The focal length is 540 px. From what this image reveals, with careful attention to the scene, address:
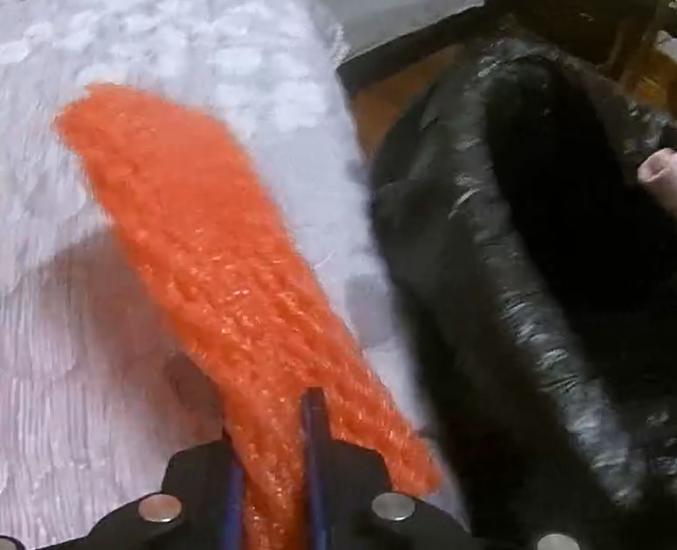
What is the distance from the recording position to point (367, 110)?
116.6cm

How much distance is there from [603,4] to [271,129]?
4.513 ft

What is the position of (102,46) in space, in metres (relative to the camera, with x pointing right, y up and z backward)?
(-0.118, 0.117, -0.237)

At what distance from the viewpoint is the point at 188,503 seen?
8.1cm

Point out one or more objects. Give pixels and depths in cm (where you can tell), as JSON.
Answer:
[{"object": "floral-covered worktop", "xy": [99, 38], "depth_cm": 24.2}, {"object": "orange foam net sleeve", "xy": [204, 265]}, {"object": "black-lined trash bin", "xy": [519, 283], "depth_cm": 14.7}]

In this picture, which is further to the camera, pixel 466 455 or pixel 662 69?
pixel 662 69

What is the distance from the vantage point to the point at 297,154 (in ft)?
0.676

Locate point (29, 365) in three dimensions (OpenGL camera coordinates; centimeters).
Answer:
(-8.6, -2.6, -13.1)

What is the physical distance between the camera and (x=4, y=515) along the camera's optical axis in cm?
10.4

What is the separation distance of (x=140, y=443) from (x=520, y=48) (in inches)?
10.21

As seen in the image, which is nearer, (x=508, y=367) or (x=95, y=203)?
(x=508, y=367)

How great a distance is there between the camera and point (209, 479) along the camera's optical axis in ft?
0.288

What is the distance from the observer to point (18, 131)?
0.188 metres

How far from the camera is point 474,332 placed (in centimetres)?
14.4

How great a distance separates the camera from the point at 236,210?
126mm

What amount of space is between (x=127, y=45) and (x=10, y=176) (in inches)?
4.22

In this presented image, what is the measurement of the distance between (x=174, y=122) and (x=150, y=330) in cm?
6.0
